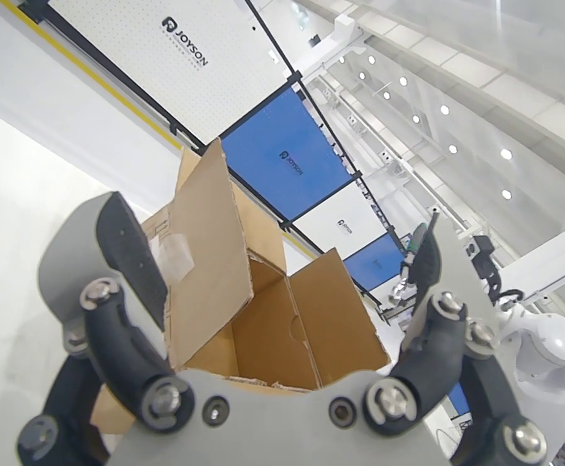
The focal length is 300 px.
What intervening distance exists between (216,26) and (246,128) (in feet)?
2.938

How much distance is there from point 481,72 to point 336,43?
3261mm

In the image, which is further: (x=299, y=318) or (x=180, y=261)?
(x=299, y=318)

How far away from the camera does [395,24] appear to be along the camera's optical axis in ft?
22.034

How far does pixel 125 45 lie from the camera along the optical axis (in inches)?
76.67

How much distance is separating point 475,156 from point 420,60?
2659mm

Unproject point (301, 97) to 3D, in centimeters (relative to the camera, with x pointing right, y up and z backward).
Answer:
(17.8, 123.6, -262.1)

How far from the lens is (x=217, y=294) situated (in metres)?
0.265

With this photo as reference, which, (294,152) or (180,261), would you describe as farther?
(294,152)

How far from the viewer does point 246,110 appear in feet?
8.419

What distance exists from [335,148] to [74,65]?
2.389m

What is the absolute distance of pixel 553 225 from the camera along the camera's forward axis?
624.5cm

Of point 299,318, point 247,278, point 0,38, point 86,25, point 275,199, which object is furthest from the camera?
point 275,199

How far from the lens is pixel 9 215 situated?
1.212ft

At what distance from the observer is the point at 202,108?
2.451 metres

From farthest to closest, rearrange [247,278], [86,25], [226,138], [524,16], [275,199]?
[524,16] > [275,199] > [226,138] > [86,25] > [247,278]

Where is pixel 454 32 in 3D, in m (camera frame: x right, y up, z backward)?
(3.585, 4.153, -5.706)

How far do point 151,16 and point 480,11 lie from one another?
618.7cm

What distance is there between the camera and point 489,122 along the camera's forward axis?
593.9cm

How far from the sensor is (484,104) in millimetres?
5919

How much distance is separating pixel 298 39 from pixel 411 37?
8.821ft

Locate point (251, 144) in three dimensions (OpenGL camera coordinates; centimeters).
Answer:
(-29.3, 86.3, -285.2)
